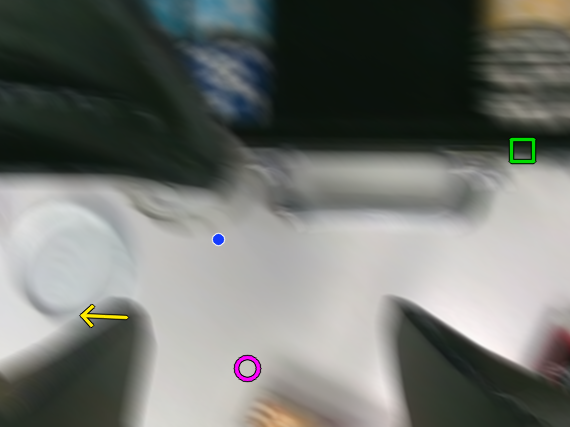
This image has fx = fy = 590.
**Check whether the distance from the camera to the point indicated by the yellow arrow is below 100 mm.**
no

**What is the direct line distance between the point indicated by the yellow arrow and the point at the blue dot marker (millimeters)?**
About 87 mm apart.

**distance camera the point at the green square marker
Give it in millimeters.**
Close to 276 mm.

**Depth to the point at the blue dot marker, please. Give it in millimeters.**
I'd estimate 320 mm.

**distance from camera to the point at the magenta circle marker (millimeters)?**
Maybe 314 mm.

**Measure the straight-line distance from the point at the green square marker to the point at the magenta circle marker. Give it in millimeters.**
Looks like 176 mm.

